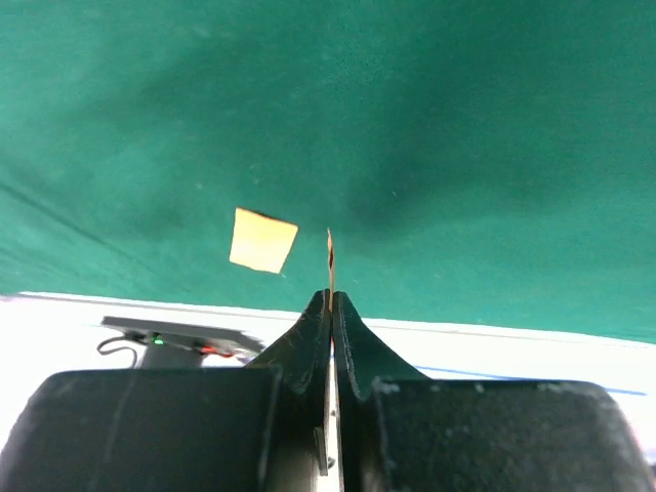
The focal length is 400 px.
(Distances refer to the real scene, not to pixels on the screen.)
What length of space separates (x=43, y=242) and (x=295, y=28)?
0.794ft

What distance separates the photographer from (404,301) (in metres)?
0.209

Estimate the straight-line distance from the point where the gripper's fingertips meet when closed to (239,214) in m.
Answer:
0.050

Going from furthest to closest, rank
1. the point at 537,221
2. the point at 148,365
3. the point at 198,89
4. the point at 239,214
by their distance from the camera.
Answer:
1. the point at 148,365
2. the point at 239,214
3. the point at 537,221
4. the point at 198,89

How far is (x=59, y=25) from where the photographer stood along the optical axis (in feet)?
0.301

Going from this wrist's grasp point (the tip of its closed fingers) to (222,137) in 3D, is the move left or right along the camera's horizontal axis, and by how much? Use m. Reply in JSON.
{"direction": "left", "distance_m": 0.032}

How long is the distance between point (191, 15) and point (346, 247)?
0.331 feet

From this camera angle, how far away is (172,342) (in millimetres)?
424

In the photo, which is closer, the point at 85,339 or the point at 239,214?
the point at 239,214

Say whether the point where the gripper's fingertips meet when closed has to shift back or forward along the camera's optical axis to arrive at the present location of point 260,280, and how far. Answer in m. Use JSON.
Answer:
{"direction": "forward", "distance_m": 0.075}

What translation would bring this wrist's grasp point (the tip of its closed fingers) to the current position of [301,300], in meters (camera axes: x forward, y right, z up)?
(0.095, -0.019, -0.011)

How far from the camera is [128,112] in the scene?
0.378 ft

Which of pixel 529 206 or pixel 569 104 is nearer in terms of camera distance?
pixel 569 104

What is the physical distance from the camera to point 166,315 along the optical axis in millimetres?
385

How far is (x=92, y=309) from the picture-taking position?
446 mm

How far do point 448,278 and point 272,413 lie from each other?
0.147 meters

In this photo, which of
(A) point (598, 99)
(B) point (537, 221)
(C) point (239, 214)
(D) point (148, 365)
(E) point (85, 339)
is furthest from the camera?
(E) point (85, 339)

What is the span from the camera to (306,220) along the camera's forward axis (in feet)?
0.499

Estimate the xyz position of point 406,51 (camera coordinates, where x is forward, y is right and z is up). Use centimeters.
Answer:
(8.0, 1.4, 4.0)

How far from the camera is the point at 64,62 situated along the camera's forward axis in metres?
0.102

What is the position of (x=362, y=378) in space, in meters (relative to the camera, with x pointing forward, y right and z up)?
(0.072, 0.005, -0.023)

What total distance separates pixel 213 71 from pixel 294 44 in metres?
0.023

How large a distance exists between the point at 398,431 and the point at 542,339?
0.231m

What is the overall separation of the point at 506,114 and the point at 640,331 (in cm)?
15.2

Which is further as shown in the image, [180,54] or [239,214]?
[239,214]

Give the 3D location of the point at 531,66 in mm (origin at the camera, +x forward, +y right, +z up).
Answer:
(77, 38, 36)

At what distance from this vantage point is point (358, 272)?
0.186 m
